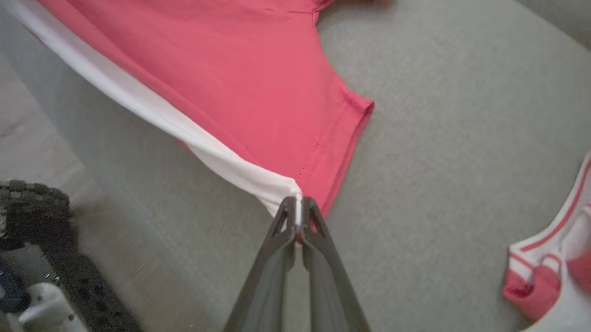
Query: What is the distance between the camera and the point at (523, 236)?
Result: 17.2 centimeters
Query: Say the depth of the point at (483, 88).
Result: 20.7 centimeters
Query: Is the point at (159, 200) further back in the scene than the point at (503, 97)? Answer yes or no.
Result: no
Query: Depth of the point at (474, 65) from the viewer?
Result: 21.4 centimeters
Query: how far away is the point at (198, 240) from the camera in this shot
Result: 16.4 centimeters
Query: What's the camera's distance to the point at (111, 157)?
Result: 17.1 centimeters
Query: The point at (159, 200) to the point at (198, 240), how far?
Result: 4.2 centimeters
